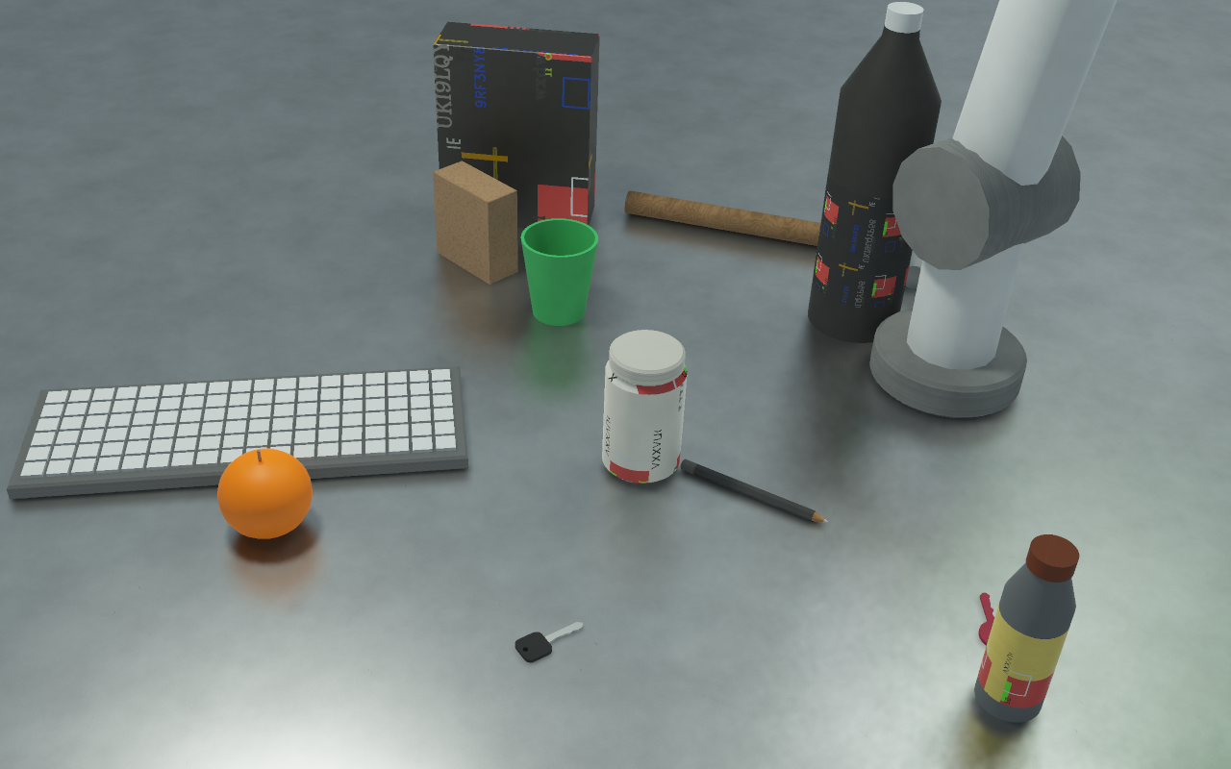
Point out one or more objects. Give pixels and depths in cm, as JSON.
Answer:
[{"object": "cup", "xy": [559, 274], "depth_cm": 120.2}, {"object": "jar", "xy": [643, 406], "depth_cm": 100.9}]

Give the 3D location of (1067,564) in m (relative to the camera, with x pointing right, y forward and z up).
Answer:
(0.279, 0.805, -0.112)

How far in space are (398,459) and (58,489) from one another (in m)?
0.264

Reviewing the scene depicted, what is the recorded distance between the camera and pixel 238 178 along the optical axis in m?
1.464

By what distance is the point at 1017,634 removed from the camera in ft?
2.738

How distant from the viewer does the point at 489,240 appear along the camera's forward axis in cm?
127.2

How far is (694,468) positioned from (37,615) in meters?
0.506

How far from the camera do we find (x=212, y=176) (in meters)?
1.466

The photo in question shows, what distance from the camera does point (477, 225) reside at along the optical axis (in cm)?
127.4

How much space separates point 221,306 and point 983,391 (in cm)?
71.4

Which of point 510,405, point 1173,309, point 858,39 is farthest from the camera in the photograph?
point 858,39

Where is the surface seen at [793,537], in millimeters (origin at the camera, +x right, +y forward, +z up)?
(140, 1017, -120)

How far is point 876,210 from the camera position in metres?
1.156

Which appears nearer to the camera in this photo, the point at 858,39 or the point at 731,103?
the point at 731,103

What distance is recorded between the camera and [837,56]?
181.8 cm

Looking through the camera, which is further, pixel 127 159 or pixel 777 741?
pixel 127 159

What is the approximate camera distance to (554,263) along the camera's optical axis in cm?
119.4

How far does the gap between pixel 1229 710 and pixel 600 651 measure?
1.423ft
